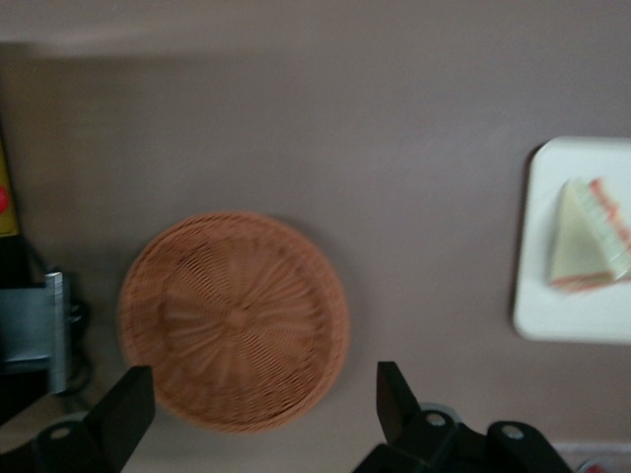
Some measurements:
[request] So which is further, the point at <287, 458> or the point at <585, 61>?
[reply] The point at <287, 458>.
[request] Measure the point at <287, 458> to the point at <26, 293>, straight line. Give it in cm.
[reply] 42.4 centimetres.
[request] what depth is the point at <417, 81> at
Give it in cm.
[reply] 48.6 centimetres.
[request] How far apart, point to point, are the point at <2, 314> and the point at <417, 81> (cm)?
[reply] 60.7 centimetres.
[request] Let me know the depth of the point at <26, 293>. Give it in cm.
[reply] 48.6 centimetres.
